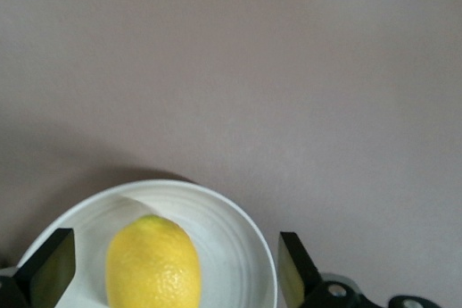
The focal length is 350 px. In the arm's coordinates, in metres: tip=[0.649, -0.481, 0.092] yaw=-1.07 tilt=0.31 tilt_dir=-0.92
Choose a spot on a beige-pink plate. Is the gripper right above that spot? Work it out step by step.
Beige-pink plate: at (241, 248)
Where the gripper would land: (157, 214)
Offset right in the image ≈ 0.070 m
Offset up in the image ≈ -0.044 m
Image right, in the arm's axes = (cos(yaw), sin(yaw)) = (cos(-1.07), sin(-1.07)) = (0.480, -0.877)
Image up, in the arm's axes = (-sin(yaw), cos(yaw)) = (0.877, 0.480)
Move = offset right × image right + offset up × image up = 0.070 × (0.480, -0.877) + (-0.044) × (0.877, 0.480) = (-0.005, -0.083) m
Target = tip + move = (0.649, -0.481) + (-0.005, -0.083) = (0.644, -0.564) m
Distance to move = √((-0.005)² + (-0.083)²) = 0.083 m
Lined up (within 0.02 m)? 0.083 ≥ 0.02, so no
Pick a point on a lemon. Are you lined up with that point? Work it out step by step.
Lemon: at (154, 270)
Where the gripper would land: (157, 214)
Offset right in the image ≈ -0.005 m
Offset up in the image ≈ -0.024 m
Image right, in the arm's axes = (cos(yaw), sin(yaw)) = (cos(-1.07), sin(-1.07)) = (0.480, -0.877)
Image up, in the arm's axes = (-sin(yaw), cos(yaw)) = (0.877, 0.480)
Move = offset right × image right + offset up × image up = -0.005 × (0.480, -0.877) + (-0.024) × (0.877, 0.480) = (-0.023, -0.007) m
Target = tip + move = (0.649, -0.481) + (-0.023, -0.007) = (0.626, -0.488) m
Distance to move = √((-0.023)² + (-0.007)²) = 0.024 m
Lined up (within 0.02 m)? 0.024 ≥ 0.02, so no
